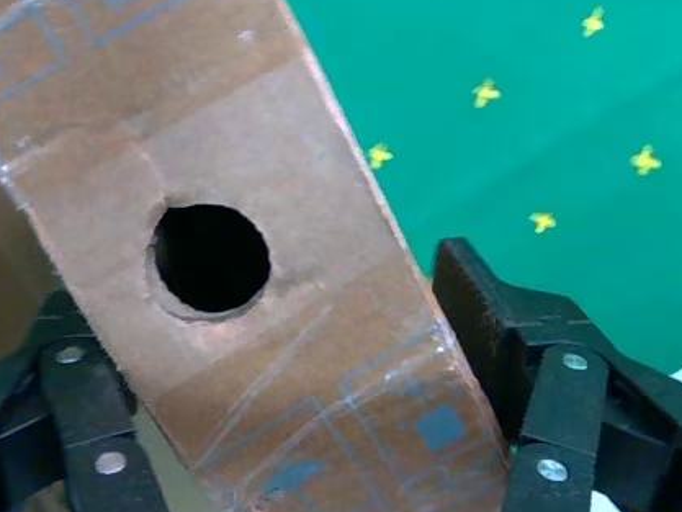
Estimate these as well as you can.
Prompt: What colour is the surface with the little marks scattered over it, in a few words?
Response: Bright green

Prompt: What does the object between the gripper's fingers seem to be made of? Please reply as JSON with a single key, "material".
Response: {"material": "cardboard"}

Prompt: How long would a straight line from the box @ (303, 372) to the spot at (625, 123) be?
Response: Approximately 0.319 m.

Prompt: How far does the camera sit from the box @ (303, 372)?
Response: Approximately 0.114 m.

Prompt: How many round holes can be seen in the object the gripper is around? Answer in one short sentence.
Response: There is one round hole.

